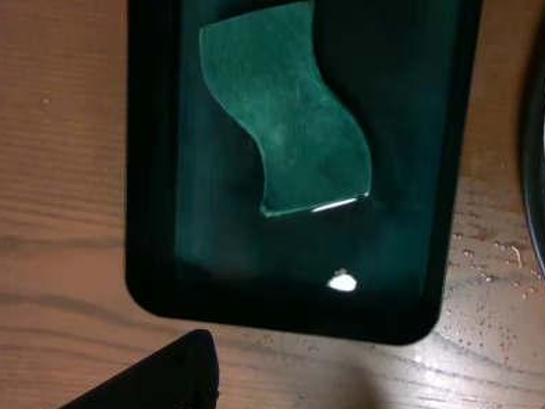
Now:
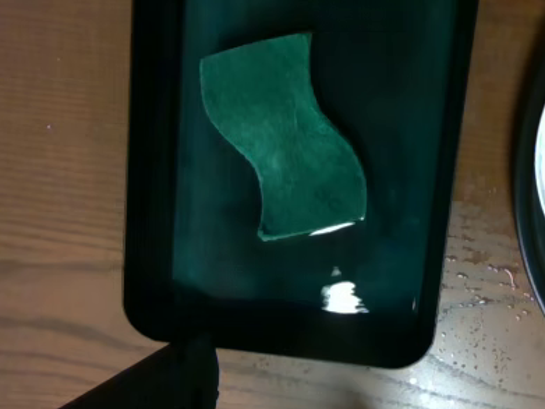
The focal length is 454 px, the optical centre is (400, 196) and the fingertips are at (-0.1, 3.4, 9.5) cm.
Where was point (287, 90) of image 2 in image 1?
[290, 60]
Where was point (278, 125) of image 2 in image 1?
[280, 97]
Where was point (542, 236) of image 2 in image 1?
out of view
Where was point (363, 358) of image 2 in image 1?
[367, 336]
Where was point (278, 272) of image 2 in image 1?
[281, 249]
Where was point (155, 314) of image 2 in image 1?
[157, 293]
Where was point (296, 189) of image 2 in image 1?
[299, 163]
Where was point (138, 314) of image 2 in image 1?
[141, 292]
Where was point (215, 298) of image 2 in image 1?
[217, 275]
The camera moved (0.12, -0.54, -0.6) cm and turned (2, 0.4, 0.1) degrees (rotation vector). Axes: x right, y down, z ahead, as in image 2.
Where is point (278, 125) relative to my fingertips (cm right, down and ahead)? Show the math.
Same point in image 1: (280, 97)
Lens distortion: small, but the parallax is too slight for a reliable depth
Depth by eye: about 26.7 cm
Right of the camera = (x - centre x) * depth / focal length = (278 - 400) * 26.7 / 454 = -7.2 cm
Down from the camera = (y - centre y) * depth / focal length = (125 - 196) * 26.7 / 454 = -4.2 cm
From the fingertips = (right, down, depth) - fingertips = (-7.2, -4.2, 26.7) - (-0.1, 3.4, 9.5) = (-7.1, -7.6, 17.2) cm
Between the fingers? no
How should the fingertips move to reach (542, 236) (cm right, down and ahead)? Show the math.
Same point in image 1: out of view, so can't triangulate
Depth by eye: about 28.9 cm
Right of the camera = (x - centre x) * depth / focal length = (542 - 400) * 28.9 / 454 = 9.0 cm
Down from the camera = (y - centre y) * depth / focal length = (236 - 196) * 28.9 / 454 = 2.5 cm
From the fingertips = (right, down, depth) - fingertips = (9.0, 2.5, 28.9) - (-0.1, 3.4, 9.5) = (9.1, -0.9, 19.4) cm
Between the fingers? no
